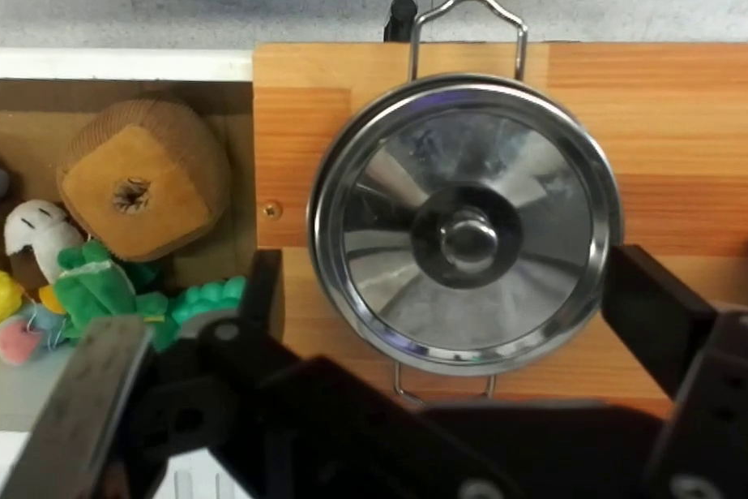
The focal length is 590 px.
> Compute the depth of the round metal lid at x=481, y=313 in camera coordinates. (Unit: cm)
21.1 centimetres from the camera.
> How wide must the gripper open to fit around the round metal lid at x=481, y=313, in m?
About 0.103 metres, judging by the image.
